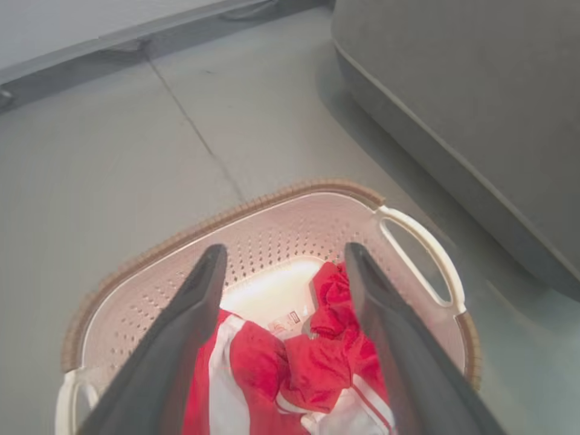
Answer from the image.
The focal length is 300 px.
Hey, which is nearer the camera, point (427, 26) or point (159, 170)? Answer in a sentence. In the comparison between point (427, 26) and point (159, 170), the closer to the camera is point (427, 26).
Give me the range from the camera to point (391, 61). (Unit: m) Answer in a sentence. Point (391, 61) sits 0.355 m from the camera.
Give me the depth of point (240, 120). (Unit: m) Answer in a sentence. The estimated depth of point (240, 120) from the camera is 0.517 m.
Point (537, 260) — depth, in m? Answer in a sentence. Measured from the camera, point (537, 260) is 0.325 m away.
